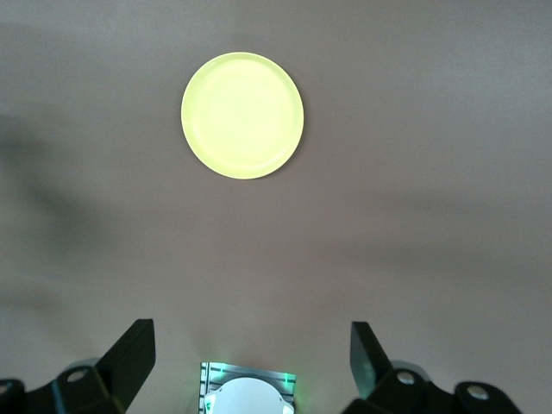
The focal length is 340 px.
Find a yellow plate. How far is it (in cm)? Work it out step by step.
Position in the image: (242, 107)
Edge pixels: (242, 53), (242, 178)
Span in the image = 178 − 53 = 125 px
Actual span ≈ 18.4 cm
Distance = focal length × actual span ÷ span in the image = 340 × 18.4 ÷ 125 = 50.0 cm
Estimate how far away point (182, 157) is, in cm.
54.3
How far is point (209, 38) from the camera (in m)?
0.486
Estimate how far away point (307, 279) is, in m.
0.596
